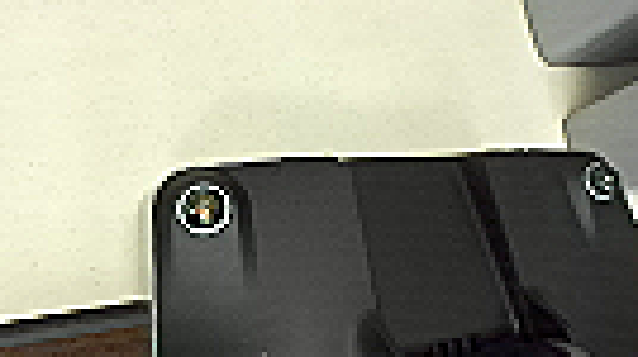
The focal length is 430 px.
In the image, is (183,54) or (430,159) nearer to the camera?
(430,159)

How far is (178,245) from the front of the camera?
440 mm

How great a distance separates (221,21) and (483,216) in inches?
23.91

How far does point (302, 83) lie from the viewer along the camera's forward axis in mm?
852

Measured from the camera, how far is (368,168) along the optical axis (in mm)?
572

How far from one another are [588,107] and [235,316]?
86.4 centimetres

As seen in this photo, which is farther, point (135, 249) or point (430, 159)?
point (135, 249)

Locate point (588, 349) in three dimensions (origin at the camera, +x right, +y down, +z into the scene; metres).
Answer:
(0.327, 0.208, 0.512)

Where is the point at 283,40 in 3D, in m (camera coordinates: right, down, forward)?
(-0.070, -0.272, 0.863)

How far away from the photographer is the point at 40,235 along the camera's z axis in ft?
2.194

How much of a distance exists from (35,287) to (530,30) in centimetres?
109.8

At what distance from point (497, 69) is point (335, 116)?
1.305 feet

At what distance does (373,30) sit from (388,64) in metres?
0.078

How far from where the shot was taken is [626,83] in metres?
0.983

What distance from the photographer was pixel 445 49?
0.940 meters

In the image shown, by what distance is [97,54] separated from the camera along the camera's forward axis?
781 mm

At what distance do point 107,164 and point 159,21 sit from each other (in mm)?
288

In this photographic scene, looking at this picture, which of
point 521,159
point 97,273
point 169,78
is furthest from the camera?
point 169,78

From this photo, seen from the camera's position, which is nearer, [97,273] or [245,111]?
[97,273]

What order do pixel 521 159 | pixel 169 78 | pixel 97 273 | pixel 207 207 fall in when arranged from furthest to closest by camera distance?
pixel 169 78, pixel 97 273, pixel 521 159, pixel 207 207

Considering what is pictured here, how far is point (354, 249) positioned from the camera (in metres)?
0.482

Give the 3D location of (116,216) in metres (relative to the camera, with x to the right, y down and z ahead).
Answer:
(-0.333, 0.063, 0.718)

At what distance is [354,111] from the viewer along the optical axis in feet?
2.811
